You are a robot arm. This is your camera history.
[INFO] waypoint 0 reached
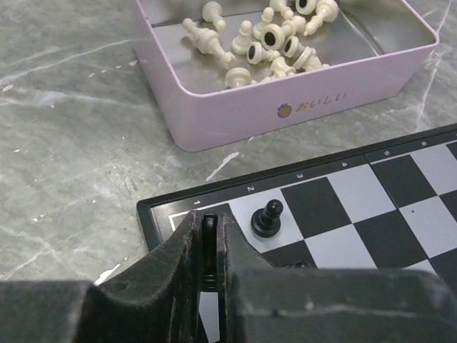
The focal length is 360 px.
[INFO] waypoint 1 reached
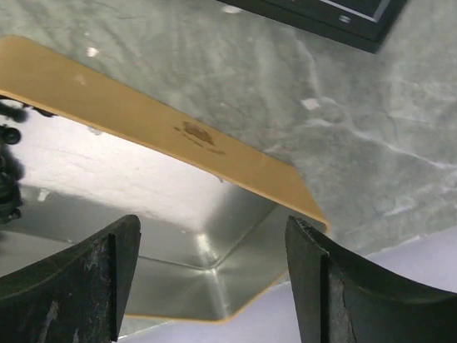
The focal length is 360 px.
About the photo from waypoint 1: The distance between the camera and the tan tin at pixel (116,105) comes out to 15.6 cm.
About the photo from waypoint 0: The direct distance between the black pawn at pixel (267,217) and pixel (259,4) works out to 20.2 cm.
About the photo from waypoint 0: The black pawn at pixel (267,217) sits 18.0 cm from the camera.
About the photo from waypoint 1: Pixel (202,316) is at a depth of 25.4 cm.
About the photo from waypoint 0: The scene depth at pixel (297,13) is 31.6 cm.
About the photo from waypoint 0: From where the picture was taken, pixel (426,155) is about 23.8 cm away.
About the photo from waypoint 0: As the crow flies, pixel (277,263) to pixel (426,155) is 13.2 cm.
